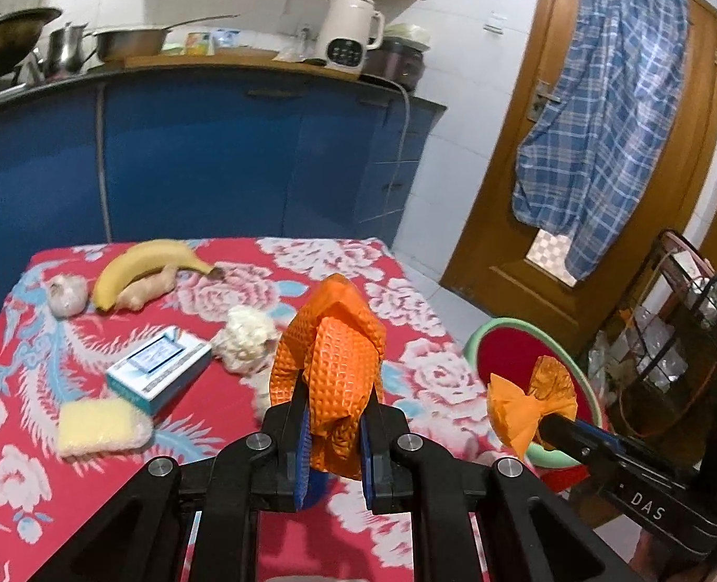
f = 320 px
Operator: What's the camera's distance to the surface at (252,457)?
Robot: about 6.6 cm
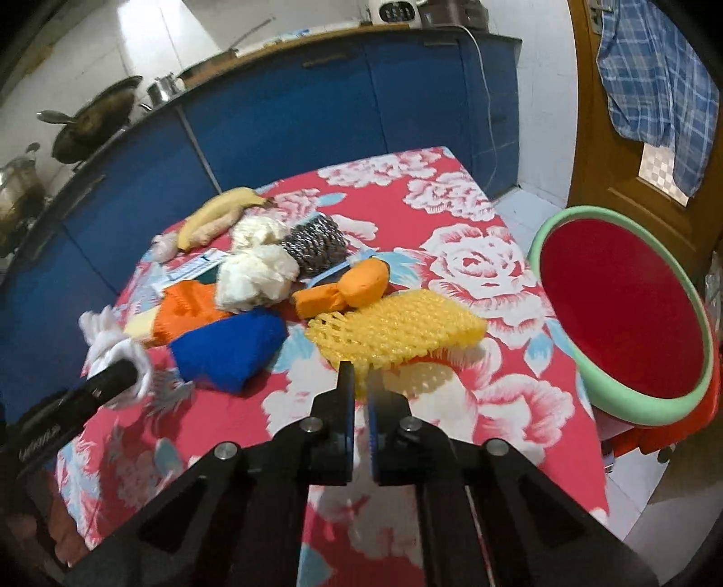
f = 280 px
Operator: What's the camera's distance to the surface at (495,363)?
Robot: about 14.9 cm
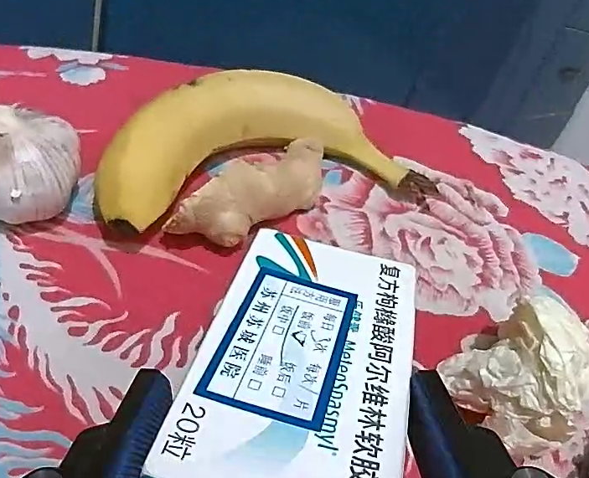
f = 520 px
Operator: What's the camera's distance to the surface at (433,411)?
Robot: about 9.9 cm
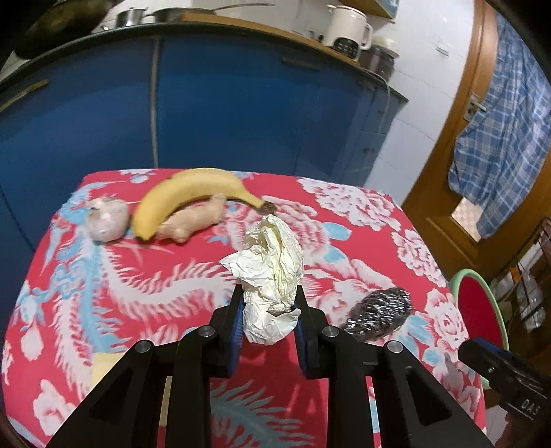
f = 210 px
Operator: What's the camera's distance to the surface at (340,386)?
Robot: about 5.0 cm
